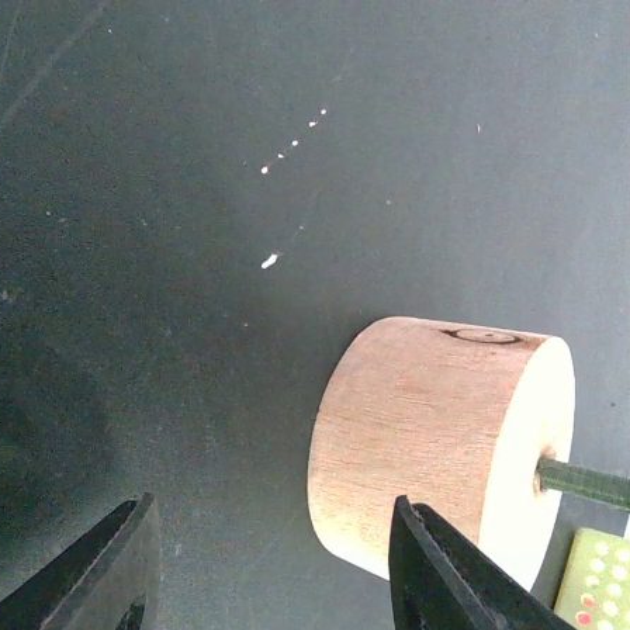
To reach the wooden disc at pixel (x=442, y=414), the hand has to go right.
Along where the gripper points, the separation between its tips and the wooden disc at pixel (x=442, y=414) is 43 mm.
